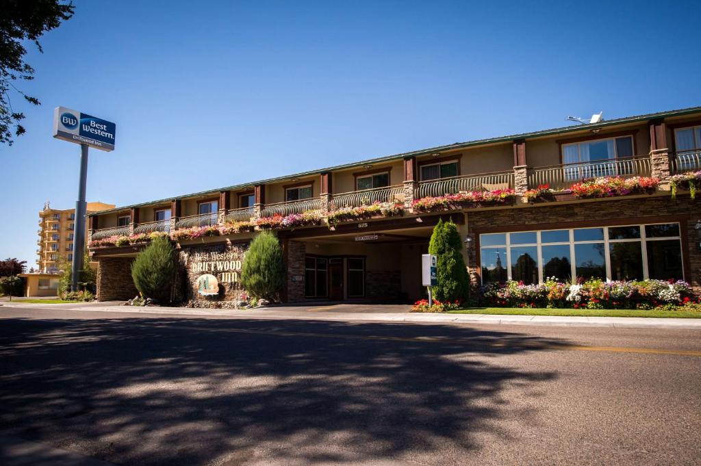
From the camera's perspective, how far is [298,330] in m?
11.8

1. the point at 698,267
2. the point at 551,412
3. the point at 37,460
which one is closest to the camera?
the point at 37,460

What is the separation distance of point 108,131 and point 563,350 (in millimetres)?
42430

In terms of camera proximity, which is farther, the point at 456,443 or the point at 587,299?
the point at 587,299

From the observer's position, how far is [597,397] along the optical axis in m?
4.96

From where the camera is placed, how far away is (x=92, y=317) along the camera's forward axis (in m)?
17.5

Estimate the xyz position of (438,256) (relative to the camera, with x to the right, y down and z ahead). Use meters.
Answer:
(3.77, 1.00, 18.97)

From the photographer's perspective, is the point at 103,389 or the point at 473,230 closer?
the point at 103,389

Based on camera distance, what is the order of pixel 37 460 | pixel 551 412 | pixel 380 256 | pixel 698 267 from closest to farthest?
pixel 37 460, pixel 551 412, pixel 698 267, pixel 380 256

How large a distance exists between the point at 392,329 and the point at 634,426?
783 cm

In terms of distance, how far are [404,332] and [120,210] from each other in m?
30.8

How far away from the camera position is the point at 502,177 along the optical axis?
20.1m

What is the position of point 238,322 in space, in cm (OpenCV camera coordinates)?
(-374, 300, 1479)

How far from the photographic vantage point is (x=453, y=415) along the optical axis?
4.49m

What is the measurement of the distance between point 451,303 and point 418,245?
10006mm

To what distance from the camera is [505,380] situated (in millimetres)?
5727

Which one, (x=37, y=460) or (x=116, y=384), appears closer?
(x=37, y=460)

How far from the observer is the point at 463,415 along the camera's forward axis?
14.7 ft

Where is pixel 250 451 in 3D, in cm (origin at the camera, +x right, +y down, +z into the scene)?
(-86, 188, 380)

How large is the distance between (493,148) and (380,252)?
11.3 m

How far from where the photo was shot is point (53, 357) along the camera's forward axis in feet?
27.0

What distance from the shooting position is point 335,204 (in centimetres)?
2392

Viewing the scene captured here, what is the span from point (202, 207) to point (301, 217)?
35.3ft
